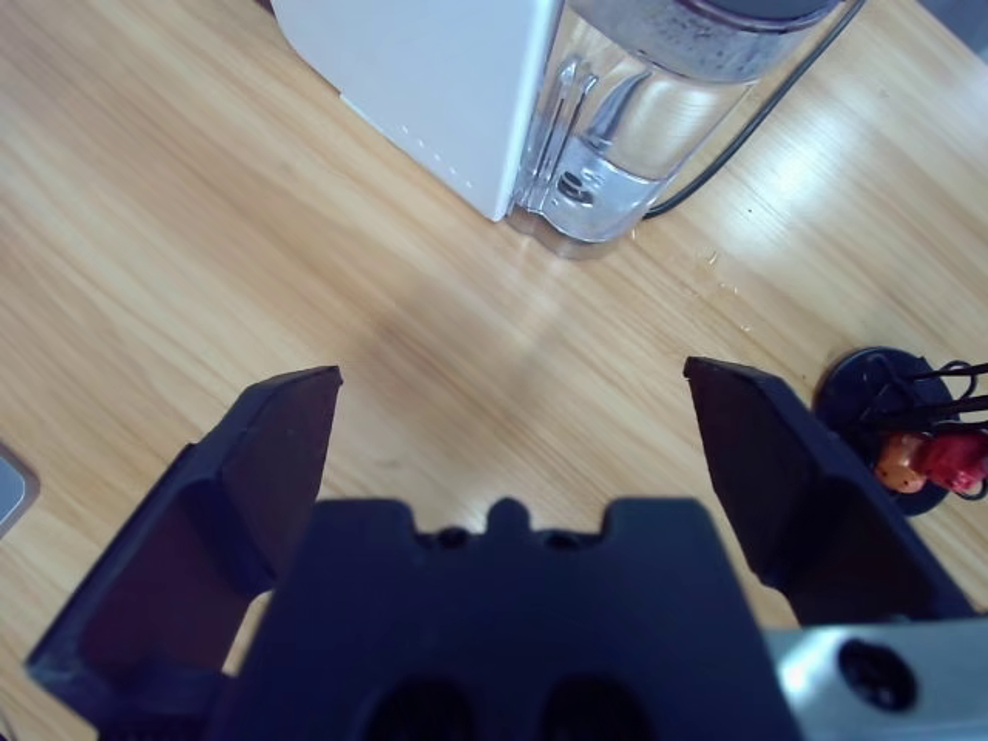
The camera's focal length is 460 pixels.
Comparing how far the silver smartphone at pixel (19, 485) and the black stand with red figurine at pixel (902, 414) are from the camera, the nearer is the silver smartphone.
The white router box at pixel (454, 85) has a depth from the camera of 0.205 meters.
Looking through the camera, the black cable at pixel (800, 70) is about 0.336 meters away.
